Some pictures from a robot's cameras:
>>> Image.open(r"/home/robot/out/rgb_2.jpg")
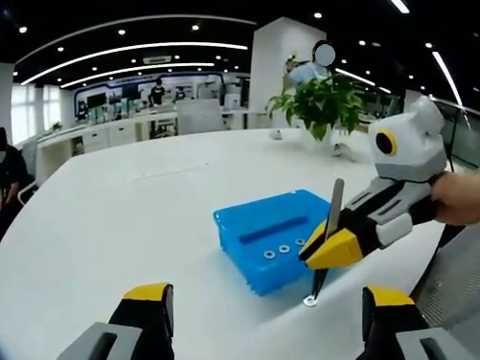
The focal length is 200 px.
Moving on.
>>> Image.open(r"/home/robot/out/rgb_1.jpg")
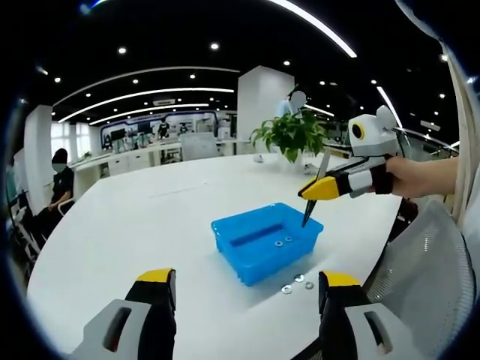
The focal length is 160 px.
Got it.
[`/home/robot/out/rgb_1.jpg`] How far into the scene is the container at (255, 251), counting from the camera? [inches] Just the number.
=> 10.8
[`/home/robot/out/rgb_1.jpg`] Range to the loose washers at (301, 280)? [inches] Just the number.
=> 8.3
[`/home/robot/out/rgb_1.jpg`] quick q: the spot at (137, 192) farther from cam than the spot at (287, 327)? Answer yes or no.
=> yes
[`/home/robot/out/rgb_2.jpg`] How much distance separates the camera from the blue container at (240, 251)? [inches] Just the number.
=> 8.0
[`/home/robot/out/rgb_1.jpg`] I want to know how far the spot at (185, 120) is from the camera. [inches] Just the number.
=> 173.3
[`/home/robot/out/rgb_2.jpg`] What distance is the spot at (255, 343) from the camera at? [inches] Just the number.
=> 5.7
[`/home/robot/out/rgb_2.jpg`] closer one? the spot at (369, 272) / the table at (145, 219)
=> spot at (369, 272)
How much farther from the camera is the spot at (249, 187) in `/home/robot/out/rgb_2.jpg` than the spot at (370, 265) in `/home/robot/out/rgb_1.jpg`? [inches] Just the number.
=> 10.0
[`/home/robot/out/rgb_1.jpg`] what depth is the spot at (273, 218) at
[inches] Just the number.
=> 13.1
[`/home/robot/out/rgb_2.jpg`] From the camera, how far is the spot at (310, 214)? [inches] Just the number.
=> 12.6
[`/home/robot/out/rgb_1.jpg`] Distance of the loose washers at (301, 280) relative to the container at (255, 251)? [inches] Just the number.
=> 3.9
